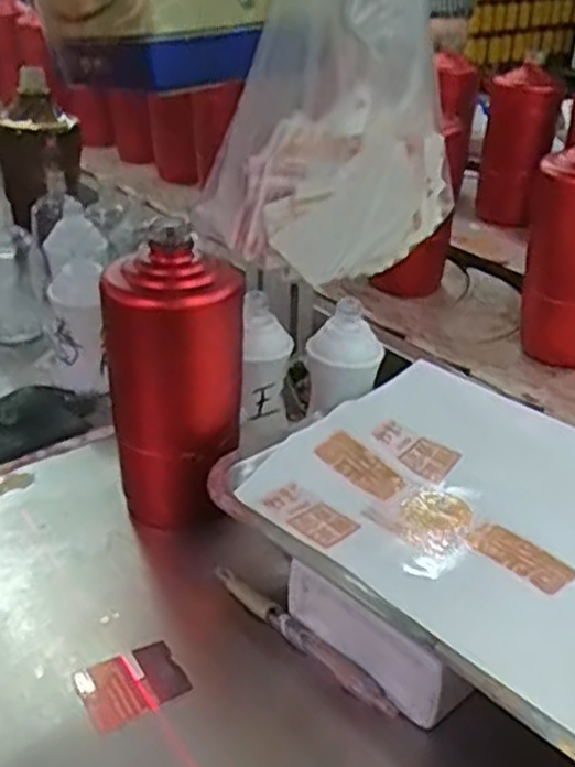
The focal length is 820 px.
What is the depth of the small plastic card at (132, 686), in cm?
42.9
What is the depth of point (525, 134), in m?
0.970
